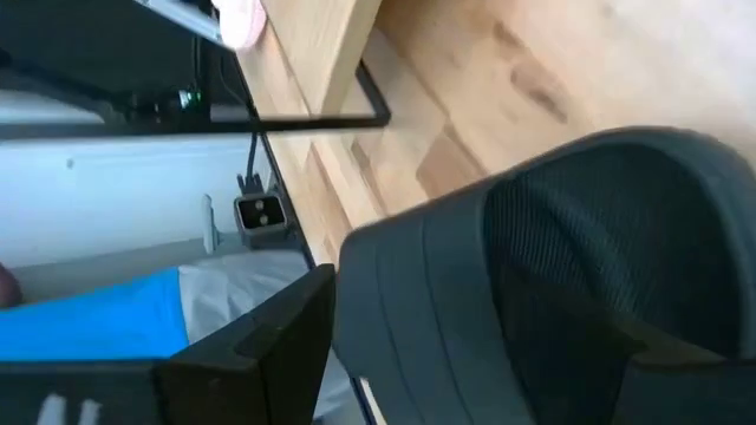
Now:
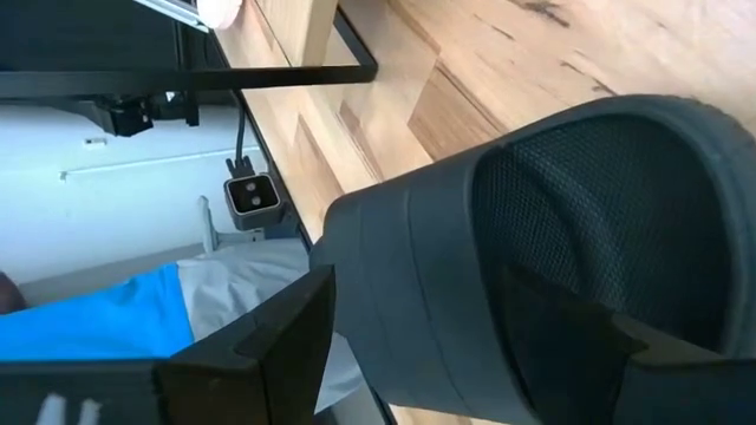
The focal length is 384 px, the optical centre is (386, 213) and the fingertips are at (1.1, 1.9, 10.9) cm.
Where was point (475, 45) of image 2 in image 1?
[482, 116]
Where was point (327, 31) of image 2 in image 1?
[348, 82]
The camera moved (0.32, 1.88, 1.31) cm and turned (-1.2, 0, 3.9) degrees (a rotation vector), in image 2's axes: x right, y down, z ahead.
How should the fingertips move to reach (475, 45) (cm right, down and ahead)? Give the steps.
In image 1: (482, 116)
Lens distortion: small
With the camera's turn undone = (482, 116) rotated by (1.2, 0, -3.9) degrees = (475, 101)
Shift in y = 101 - 45 = 56 px
Pixels from centre = 101 - 213 = -112 px
Depth = (focal length * move down - pixels from centre * move ahead) / shift = (384 * 1.88 - (-112) * 1.31) / 56 = (721.92 - (-146.72)) / 56 = 868.64 / 56 = 15.5 cm
Right of the camera = (x - centre x) * depth / focal length = (475 - 386) * 15.5 / 384 = 3.6 cm
Down from the camera = (y - centre y) * depth / focal length = (45 - 213) * 15.5 / 384 = -6.8 cm
From the fingertips = (right, down, depth) - fingertips = (3.6, -6.8, 15.5) - (1.1, 1.9, 10.9) = (2.5, -8.7, 4.6) cm
Would closing now pinch that exact spot? no
